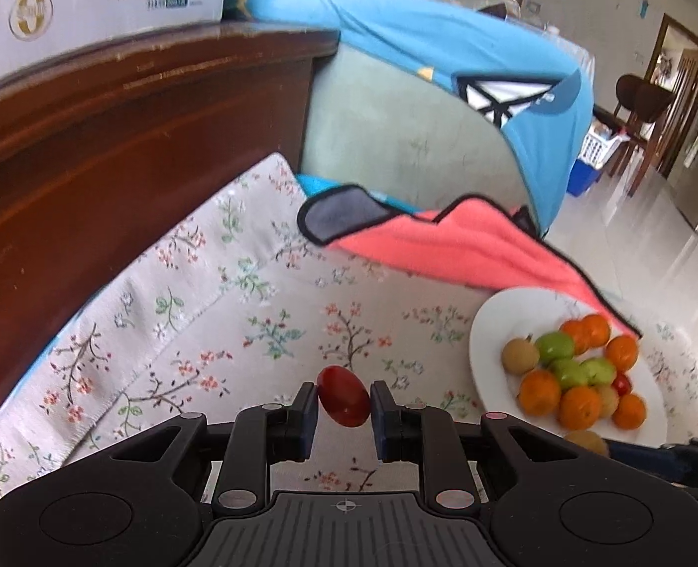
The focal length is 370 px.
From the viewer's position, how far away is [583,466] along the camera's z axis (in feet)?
0.202

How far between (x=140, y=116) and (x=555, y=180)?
0.390 m

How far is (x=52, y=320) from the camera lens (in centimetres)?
17.7

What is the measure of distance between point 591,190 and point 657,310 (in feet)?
3.127

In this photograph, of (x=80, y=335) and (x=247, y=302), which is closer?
(x=80, y=335)

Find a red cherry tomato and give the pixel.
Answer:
(343, 396)

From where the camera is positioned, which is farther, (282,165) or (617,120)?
(617,120)

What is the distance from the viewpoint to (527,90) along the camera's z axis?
30.9 centimetres

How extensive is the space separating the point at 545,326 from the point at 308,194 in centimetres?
27.1

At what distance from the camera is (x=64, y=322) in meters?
0.186

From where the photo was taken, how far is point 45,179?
0.469 ft

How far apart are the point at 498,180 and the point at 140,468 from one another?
1.333 ft

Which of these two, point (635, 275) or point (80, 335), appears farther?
point (635, 275)

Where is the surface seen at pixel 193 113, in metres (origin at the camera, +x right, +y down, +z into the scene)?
(-0.112, -0.125, 0.234)

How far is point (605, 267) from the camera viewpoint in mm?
1100

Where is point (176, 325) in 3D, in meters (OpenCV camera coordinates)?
(-0.119, 0.028, 0.236)

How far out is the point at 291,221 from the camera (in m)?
0.349

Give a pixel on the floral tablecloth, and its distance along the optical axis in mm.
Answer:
(227,316), 252 mm

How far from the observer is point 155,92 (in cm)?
18.9
